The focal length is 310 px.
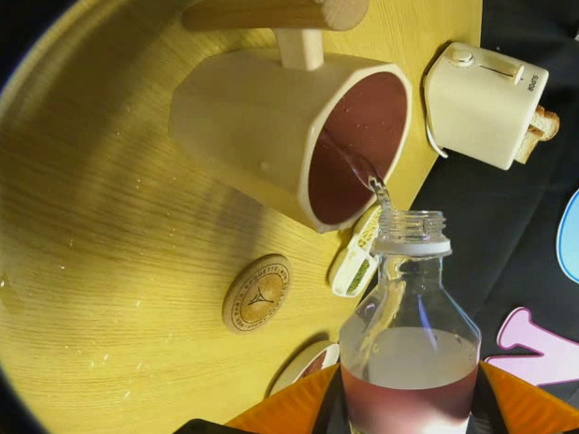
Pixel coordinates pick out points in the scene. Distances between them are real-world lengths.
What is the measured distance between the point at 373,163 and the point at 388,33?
218 millimetres

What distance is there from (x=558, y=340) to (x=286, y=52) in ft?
2.432

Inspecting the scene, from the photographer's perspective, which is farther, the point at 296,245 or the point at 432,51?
the point at 432,51

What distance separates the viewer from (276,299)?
10.89 inches

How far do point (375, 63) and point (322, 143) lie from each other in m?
0.062

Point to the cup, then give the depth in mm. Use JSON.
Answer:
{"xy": [295, 131], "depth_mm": 81}

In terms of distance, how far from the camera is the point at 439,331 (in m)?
0.091

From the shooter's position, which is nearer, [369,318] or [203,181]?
[369,318]

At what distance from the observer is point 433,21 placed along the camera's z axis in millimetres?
296

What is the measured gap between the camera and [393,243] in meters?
0.098

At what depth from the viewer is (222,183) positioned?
193 millimetres

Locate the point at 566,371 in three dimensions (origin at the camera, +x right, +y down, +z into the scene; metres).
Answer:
(0.567, 0.405, 0.381)

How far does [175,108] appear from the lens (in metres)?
0.127

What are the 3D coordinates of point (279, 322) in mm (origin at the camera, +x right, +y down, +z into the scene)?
(-18, 125, 313)

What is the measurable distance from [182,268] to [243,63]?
0.449 feet

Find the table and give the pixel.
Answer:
(117, 201)

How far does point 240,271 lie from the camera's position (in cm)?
23.5

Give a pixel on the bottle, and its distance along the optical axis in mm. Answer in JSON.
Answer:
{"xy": [412, 361], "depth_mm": 89}

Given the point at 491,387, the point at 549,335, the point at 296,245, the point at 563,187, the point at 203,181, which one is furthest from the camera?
the point at 563,187

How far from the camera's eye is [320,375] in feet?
0.402
